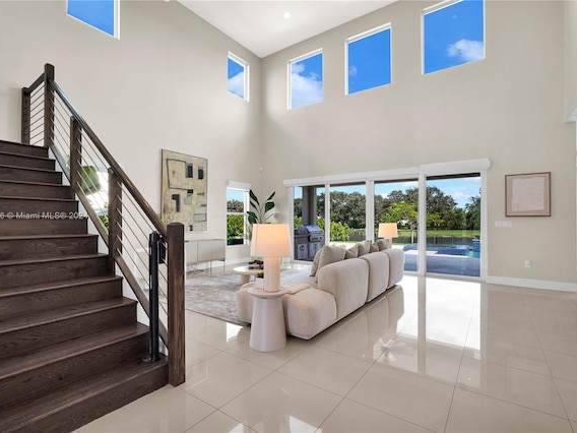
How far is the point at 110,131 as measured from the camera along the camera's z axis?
535cm

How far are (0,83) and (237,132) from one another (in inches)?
185

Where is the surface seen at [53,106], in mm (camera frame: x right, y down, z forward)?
(-3085, -1444, 3904)

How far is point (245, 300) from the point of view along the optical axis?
3312 mm

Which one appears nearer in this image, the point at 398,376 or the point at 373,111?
the point at 398,376

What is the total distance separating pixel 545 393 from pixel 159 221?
293 cm

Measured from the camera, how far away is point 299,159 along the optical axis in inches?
319

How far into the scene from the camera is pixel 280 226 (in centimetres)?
280

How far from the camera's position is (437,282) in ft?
18.7

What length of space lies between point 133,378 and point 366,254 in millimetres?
3200

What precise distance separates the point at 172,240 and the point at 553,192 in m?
6.17

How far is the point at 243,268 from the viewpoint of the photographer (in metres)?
5.14

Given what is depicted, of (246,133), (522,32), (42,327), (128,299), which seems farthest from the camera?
(246,133)

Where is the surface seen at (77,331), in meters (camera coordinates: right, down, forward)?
(-1.51, 0.83, 2.13)

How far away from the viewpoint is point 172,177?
6.34 meters

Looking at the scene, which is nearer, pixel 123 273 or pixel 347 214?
pixel 123 273

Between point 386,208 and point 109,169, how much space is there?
5.68m

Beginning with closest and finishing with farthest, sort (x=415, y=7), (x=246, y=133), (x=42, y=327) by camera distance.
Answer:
(x=42, y=327)
(x=415, y=7)
(x=246, y=133)

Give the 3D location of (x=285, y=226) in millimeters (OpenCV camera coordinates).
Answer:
(-25, 89, 2758)

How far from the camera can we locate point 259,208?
28.2 ft

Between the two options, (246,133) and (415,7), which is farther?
(246,133)

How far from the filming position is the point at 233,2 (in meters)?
6.50

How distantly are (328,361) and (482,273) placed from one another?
15.3 feet
